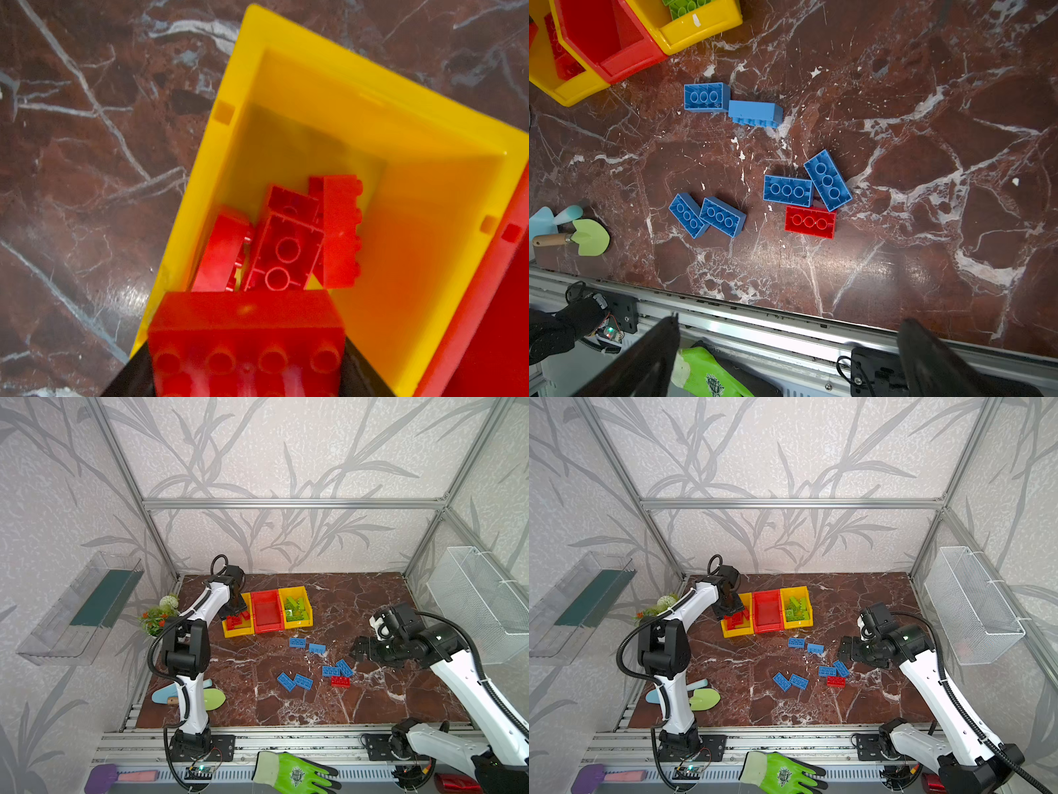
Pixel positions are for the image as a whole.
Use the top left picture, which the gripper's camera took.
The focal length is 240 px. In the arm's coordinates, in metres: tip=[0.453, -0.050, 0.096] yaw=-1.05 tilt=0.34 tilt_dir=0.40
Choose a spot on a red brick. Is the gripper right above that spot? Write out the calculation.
Red brick: at (245, 330)
Going straight down, the gripper lands at: (245, 349)
Offset right in the picture ≈ 0.000 m
Offset up in the picture ≈ 0.020 m
Picture right, in the arm's axes = (cos(yaw), sin(yaw)) = (cos(-1.05), sin(-1.05)) = (0.498, -0.867)
Picture up, in the arm's axes = (-sin(yaw), cos(yaw)) = (0.867, 0.498)
Move = offset right × picture right + offset up × picture up = 0.000 × (0.498, -0.867) + 0.020 × (0.867, 0.498) = (0.017, 0.010) m
New position = tip + move = (0.453, -0.050) + (0.017, 0.010) = (0.470, -0.040) m
Length of the move = √(0.017² + 0.010²) = 0.01972 m
Lined up (within 0.02 m)? 0.01972 < 0.02, so yes
